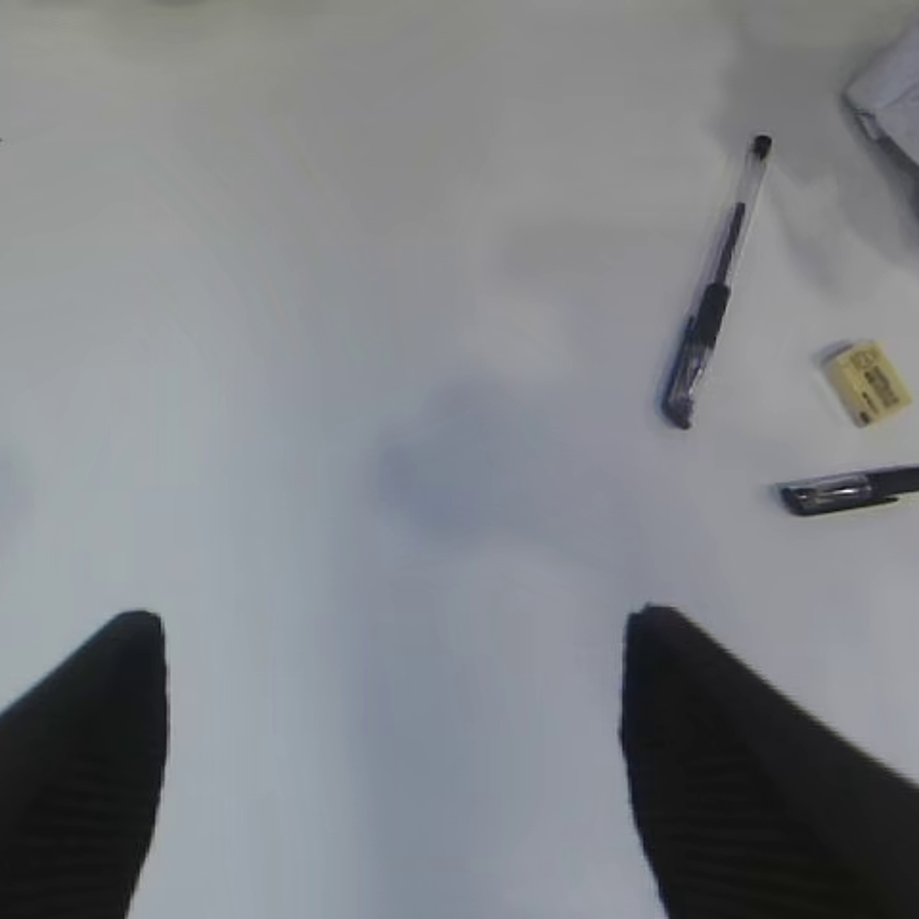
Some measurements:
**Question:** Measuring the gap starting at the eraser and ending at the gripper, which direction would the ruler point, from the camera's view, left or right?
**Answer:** left

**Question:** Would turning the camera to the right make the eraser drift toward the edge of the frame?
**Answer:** no

